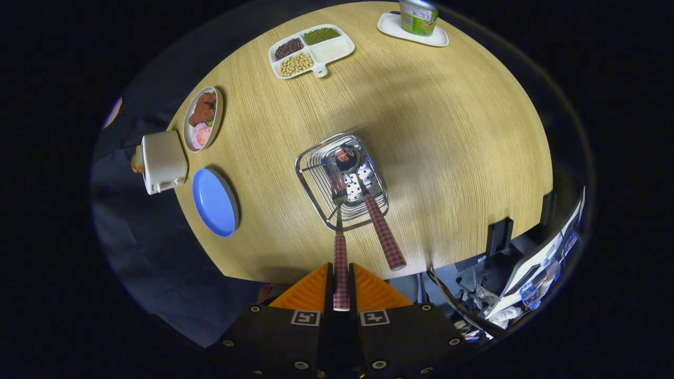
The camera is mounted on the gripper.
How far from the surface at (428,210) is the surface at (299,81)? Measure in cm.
Around 32.9 centimetres.

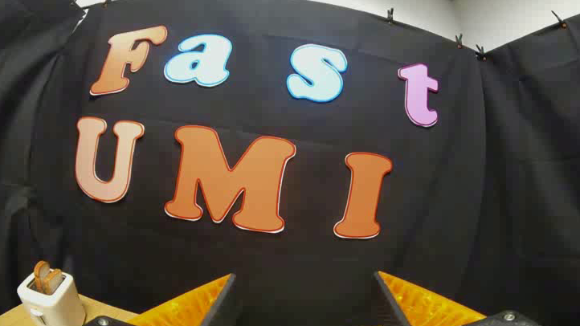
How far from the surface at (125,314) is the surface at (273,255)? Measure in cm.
Around 53.9 centimetres.

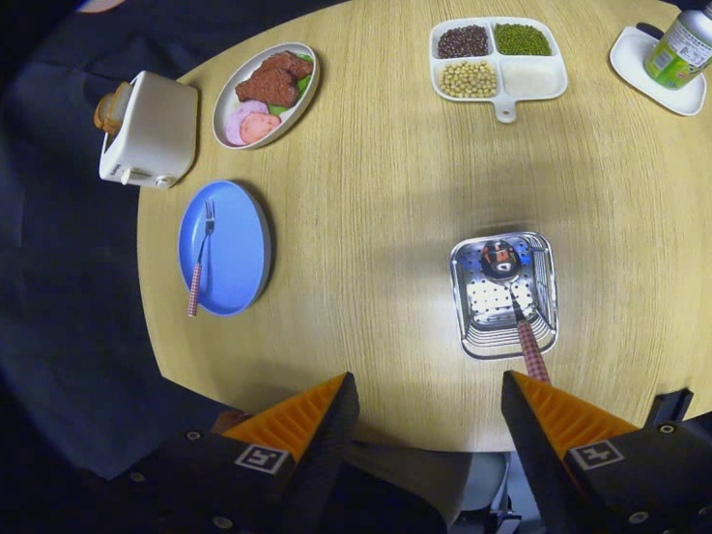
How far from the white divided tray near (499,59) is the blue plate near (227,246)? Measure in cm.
Around 45.6 centimetres.

